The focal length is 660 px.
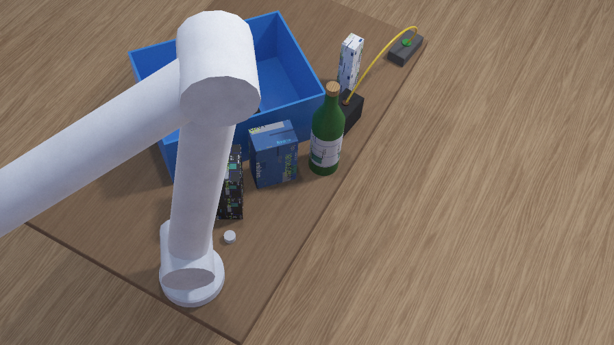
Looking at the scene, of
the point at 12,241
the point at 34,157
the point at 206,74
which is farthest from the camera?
the point at 12,241

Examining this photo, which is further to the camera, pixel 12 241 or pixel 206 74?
pixel 12 241

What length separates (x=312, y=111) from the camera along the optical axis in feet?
5.24

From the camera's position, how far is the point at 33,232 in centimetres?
222.9

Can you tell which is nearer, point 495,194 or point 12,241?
point 12,241

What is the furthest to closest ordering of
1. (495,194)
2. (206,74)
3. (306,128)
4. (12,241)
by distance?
1. (495,194)
2. (12,241)
3. (306,128)
4. (206,74)

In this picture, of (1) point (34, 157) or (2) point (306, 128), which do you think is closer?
(1) point (34, 157)

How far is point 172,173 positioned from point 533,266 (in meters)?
1.33

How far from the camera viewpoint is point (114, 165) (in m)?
0.92

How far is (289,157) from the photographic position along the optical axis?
60.54 inches

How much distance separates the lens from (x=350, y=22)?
1.93m

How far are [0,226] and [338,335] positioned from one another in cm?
135.3

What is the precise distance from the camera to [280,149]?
1.50 metres

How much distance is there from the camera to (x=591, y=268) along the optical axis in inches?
88.83

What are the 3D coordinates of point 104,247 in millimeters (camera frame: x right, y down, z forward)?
(-465, 172, 1505)

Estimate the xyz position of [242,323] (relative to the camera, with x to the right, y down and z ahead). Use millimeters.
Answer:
(-141, 328, 1424)

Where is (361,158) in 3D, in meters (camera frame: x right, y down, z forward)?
(0.204, -0.053, 2.457)

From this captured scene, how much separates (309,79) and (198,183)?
0.64 meters

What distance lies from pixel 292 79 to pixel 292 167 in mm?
309

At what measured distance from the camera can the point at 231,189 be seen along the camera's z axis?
1442mm

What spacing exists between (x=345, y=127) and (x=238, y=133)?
0.29 m

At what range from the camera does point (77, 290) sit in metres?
2.12

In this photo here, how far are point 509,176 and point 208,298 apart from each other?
143.1 cm
